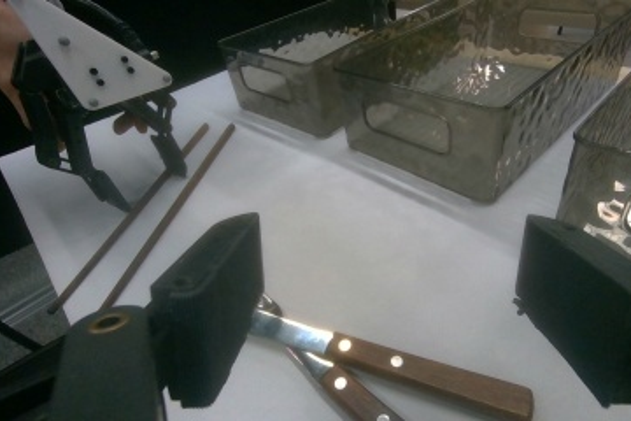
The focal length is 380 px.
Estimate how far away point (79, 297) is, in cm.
26.1
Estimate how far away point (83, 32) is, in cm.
24.6
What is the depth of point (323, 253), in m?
0.26
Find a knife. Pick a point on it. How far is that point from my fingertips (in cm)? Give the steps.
Where the fingertips would meet: pixel (385, 232), depth: about 11.2 cm
Knife: pixel (498, 399), depth: about 16.8 cm
Forward = object depth - fingertip depth = 16.8 - 11.2 = 5.6 cm
Right of the fingertips: about 5.5 cm
Down from the fingertips: about 7.7 cm
Distance = sqrt(forward^2 + right^2 + down^2) = sqrt(5.6^2 + 5.5^2 + 7.7^2) = 11.0 cm
